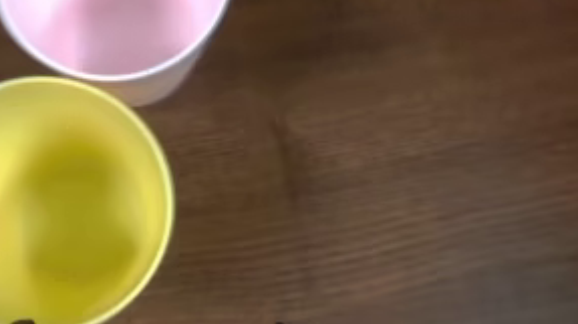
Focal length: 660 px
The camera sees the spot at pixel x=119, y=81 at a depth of 19.1cm.
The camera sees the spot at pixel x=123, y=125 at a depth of 20.1cm.
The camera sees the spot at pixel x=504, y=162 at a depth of 29.8cm.
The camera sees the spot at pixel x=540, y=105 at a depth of 30.5cm.
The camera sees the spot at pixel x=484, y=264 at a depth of 28.9cm.
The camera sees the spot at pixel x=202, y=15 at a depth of 21.7cm.
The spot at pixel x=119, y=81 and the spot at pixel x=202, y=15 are 4.2cm apart.
